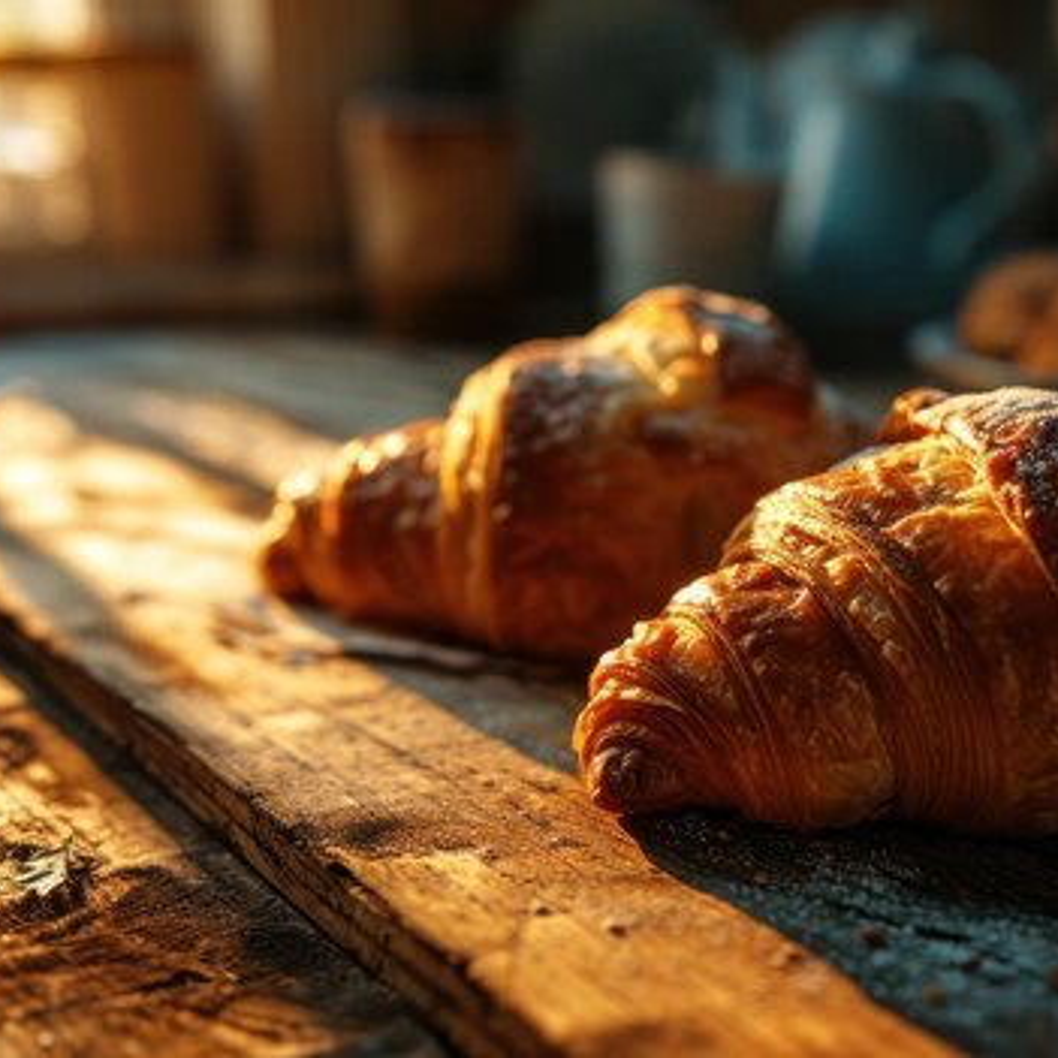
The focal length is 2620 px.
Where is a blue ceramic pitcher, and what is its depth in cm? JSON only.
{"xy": [890, 176], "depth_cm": 134.6}
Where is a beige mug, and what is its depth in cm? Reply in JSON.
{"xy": [435, 212], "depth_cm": 145.7}
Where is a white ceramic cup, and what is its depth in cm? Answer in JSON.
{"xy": [682, 227], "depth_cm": 131.6}
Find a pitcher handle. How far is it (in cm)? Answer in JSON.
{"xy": [1008, 158], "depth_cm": 130.7}
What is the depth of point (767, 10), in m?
1.677
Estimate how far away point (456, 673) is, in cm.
88.8
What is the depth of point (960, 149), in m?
1.338
